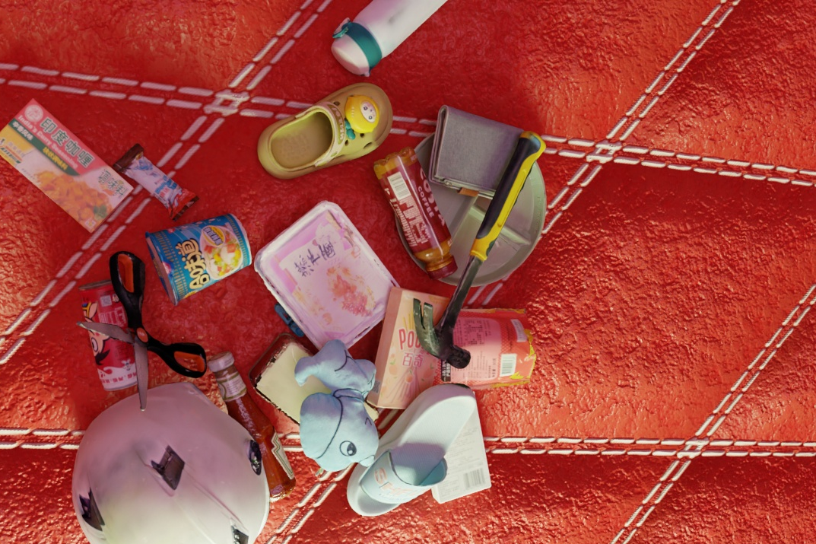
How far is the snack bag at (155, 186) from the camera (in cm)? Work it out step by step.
Edge pixels: (124, 154), (186, 210)
Real size ≈ 10.4 cm
Size in pixels = √((186 - 124)² + (210 - 154)²) = 84 px
Focal length ≈ 700 px
Depth = focal length × real size / size in pixels = 700 × 10.4 / 84 = 86.7 cm
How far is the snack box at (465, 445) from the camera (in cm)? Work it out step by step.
Edge pixels: (475, 400), (490, 486)
Real size ≈ 12.7 cm
Size in pixels = √((490 - 475)² + (486 - 400)²) = 87 px
Depth = focal length × real size / size in pixels = 700 × 12.7 / 87 = 102.2 cm
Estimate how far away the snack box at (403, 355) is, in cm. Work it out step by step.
Edge pixels: (422, 292), (400, 409)
Real size ≈ 15.6 cm
Size in pixels = √((422 - 400)² + (409 - 292)²) = 119 px
Depth = focal length × real size / size in pixels = 700 × 15.6 / 119 = 91.8 cm
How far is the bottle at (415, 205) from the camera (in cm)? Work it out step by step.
Edge pixels: (391, 153), (444, 277)
Real size ≈ 17.7 cm
Size in pixels = √((444 - 391)² + (277 - 153)²) = 135 px
Depth = focal length × real size / size in pixels = 700 × 17.7 / 135 = 91.8 cm
